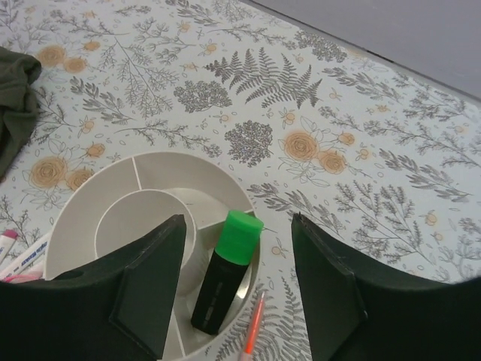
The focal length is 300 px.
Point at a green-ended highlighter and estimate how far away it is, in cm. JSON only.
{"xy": [237, 242], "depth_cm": 19.7}
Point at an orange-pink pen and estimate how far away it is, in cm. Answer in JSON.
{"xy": [256, 317], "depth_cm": 26.8}
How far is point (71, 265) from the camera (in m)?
0.21
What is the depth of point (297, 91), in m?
0.38
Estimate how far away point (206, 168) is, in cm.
23.6
